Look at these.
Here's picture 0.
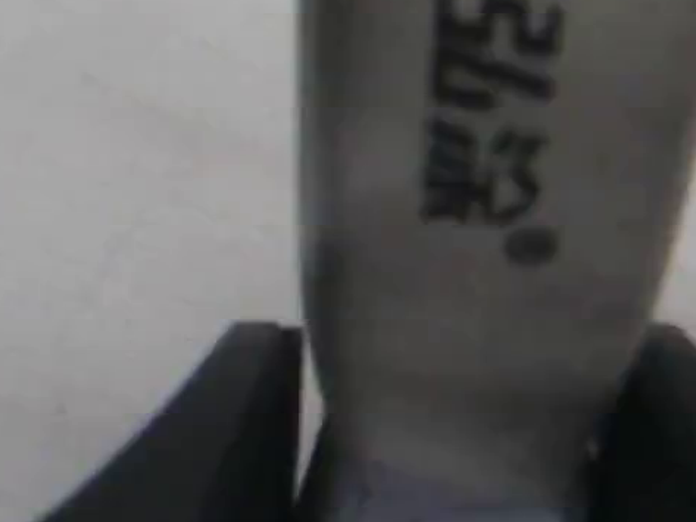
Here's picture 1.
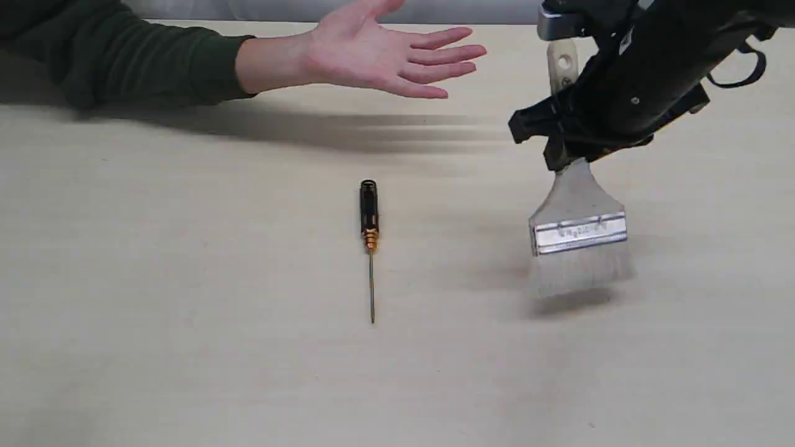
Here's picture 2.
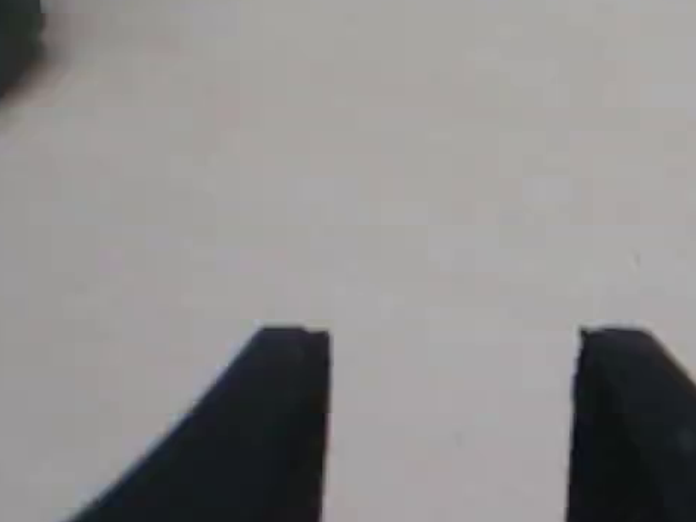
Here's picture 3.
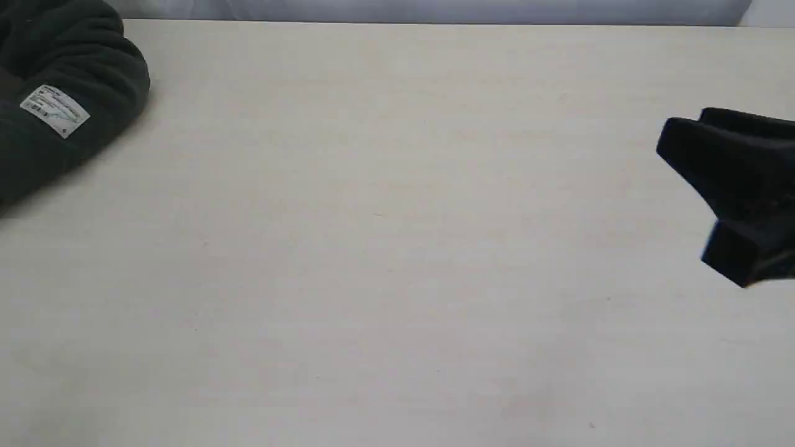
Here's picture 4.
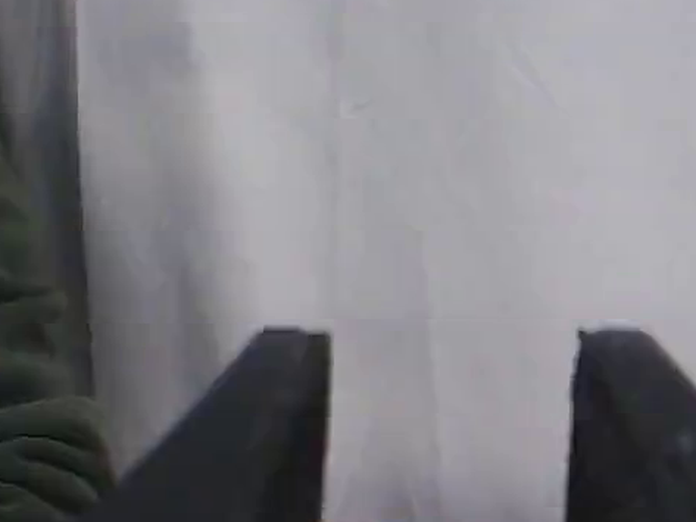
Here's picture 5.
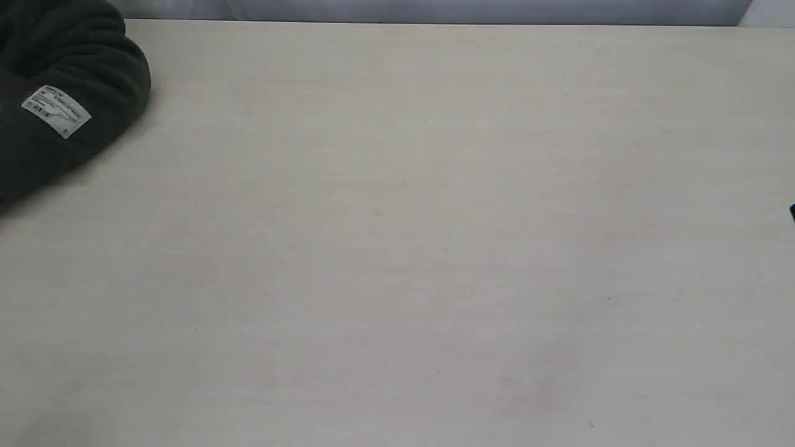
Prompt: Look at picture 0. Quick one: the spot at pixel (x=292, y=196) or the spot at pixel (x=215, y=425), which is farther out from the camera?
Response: spot at pixel (x=292, y=196)

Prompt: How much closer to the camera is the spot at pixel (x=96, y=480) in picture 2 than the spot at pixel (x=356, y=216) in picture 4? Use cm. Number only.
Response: 36.9

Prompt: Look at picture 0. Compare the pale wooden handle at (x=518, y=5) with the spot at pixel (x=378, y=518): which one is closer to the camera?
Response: pale wooden handle at (x=518, y=5)

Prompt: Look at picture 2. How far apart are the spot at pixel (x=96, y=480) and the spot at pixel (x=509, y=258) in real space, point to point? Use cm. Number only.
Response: 17.9

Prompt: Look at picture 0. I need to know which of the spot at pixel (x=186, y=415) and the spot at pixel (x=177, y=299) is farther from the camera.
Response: spot at pixel (x=177, y=299)

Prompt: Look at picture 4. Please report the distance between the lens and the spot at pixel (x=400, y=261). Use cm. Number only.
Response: 84.1

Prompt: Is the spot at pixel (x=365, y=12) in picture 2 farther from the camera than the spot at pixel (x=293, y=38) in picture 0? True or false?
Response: true

